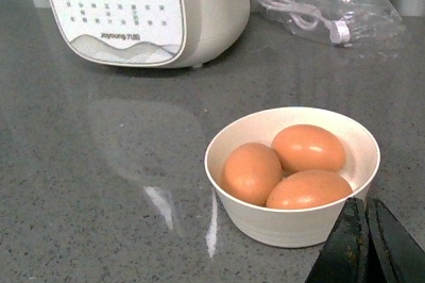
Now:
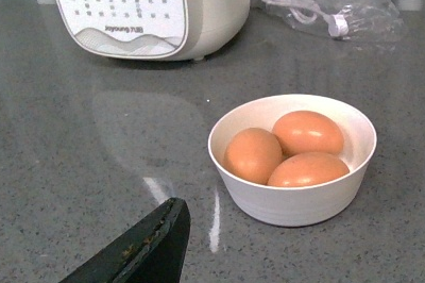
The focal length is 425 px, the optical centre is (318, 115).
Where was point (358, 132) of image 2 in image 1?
[361, 147]
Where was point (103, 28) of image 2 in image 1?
[99, 35]
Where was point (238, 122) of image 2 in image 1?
[236, 137]
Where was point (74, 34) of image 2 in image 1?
[70, 41]
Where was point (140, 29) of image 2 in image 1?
[137, 36]
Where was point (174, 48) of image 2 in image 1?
[172, 56]
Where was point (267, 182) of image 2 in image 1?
[266, 202]
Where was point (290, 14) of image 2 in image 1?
[291, 20]
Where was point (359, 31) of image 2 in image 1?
[361, 38]
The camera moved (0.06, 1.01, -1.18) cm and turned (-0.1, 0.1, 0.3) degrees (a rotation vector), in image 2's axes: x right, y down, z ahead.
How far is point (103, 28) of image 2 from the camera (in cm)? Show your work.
Match in image 1: (99, 35)
Lens distortion: small
Without the rotation = (99, 35) rotated by (0.1, -0.1, -0.3) degrees = (98, 35)
Disparity in y = 35 − 28 = 7 px, too small to triangulate
Depth ≈ 46.9 cm
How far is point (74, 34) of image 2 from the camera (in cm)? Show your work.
Match in image 1: (70, 41)
Lens distortion: small
Without the rotation = (70, 41) rotated by (0.1, -0.1, -0.3) degrees = (69, 41)
Disparity in y = 41 − 34 = 7 px, too small to triangulate
Depth ≈ 47.9 cm
